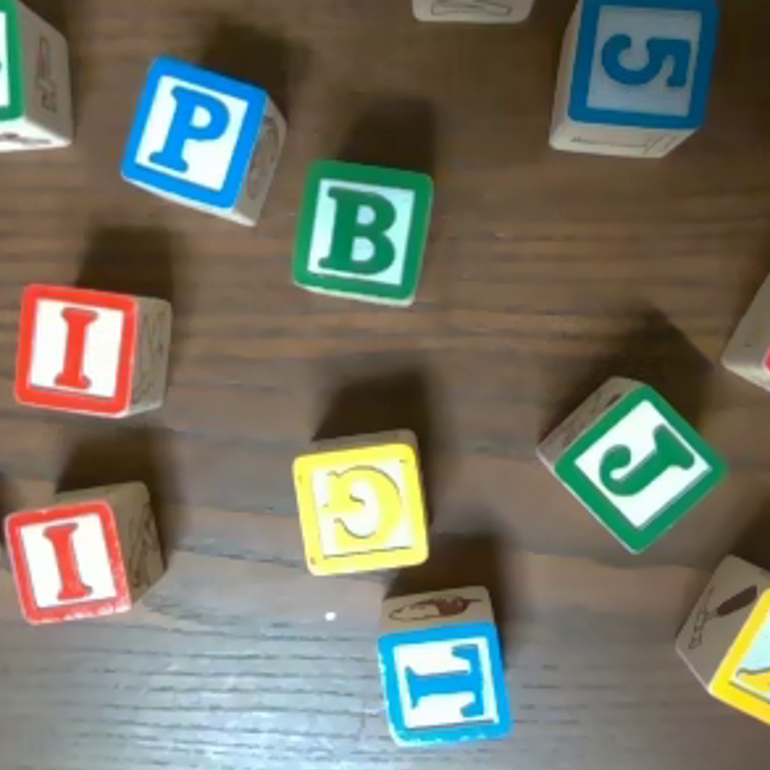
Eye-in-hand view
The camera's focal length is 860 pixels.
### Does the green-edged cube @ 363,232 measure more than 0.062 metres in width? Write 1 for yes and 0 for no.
0

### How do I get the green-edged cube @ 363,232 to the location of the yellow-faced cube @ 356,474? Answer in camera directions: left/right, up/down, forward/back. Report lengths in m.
left: 0.002 metres, down: 0.057 metres and forward: 0.006 metres

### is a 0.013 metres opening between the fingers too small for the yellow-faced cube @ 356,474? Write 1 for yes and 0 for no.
1

